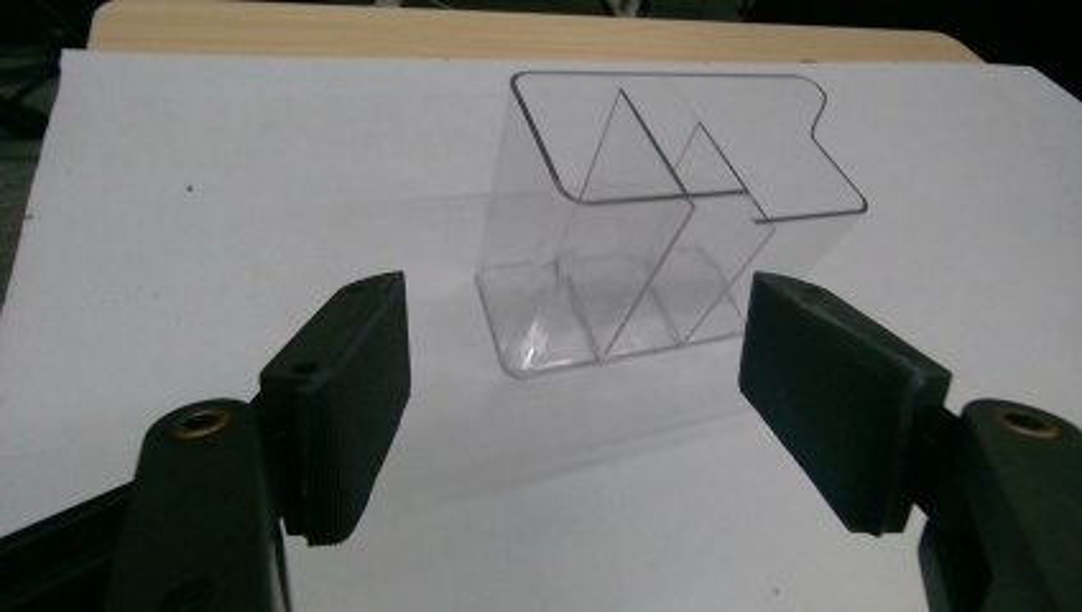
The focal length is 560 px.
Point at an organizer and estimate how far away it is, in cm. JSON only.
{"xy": [669, 184], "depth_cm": 17.6}
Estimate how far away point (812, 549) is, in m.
0.214
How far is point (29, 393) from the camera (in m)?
0.188
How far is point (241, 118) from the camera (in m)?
0.283
